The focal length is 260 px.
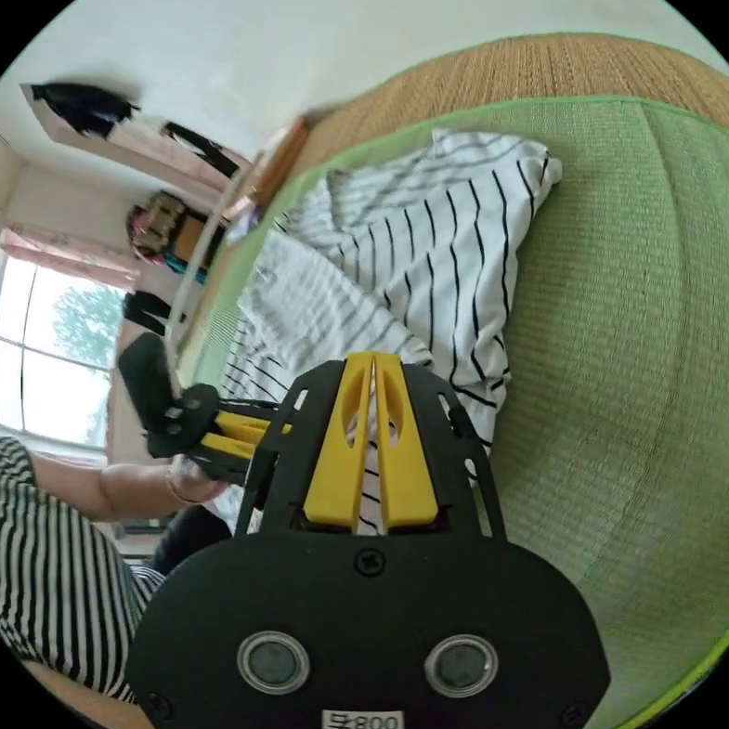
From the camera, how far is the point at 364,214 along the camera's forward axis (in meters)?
0.353

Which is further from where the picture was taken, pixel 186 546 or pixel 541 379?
pixel 186 546

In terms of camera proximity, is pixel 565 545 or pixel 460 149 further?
pixel 460 149

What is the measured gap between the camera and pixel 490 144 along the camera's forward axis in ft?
0.720

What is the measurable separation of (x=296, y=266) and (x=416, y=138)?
30.8 centimetres

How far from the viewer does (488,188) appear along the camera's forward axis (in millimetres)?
211

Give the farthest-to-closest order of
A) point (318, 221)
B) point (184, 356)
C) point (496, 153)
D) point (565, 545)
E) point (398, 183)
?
point (184, 356) > point (318, 221) > point (398, 183) > point (496, 153) > point (565, 545)

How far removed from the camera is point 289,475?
0.067 m

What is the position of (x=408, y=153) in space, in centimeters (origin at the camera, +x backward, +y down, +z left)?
(-32.5, -33.1, -6.6)

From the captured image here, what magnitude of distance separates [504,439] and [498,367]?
0.185ft

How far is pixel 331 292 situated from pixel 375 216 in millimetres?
128

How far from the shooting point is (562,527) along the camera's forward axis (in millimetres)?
129

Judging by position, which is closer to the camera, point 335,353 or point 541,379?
point 541,379

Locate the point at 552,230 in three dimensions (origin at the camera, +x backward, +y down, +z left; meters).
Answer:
(-0.174, -0.118, -0.165)

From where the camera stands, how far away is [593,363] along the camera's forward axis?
14.1cm

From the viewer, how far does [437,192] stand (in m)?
0.264

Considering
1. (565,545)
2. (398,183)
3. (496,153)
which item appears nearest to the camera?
(565,545)

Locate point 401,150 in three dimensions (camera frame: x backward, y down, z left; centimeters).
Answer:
(-33.6, -34.8, -5.8)

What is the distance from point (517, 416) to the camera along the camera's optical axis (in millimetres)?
174

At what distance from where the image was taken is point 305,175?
592mm

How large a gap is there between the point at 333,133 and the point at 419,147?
442 mm

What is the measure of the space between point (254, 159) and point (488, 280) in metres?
1.320

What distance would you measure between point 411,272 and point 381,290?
0.044 m
